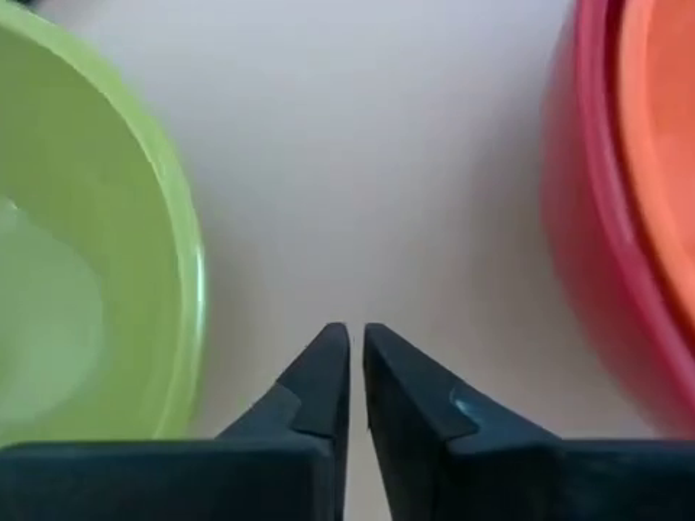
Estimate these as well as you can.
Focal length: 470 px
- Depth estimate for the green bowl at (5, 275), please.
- 16.7 centimetres.
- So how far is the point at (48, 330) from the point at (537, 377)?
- 20.5 centimetres.
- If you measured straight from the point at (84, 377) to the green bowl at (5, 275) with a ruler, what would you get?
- 5.0 centimetres.
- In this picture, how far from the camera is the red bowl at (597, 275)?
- 11.8 centimetres.
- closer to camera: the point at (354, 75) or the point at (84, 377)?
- The point at (84, 377).
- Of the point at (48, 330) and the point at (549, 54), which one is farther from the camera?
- The point at (549, 54).
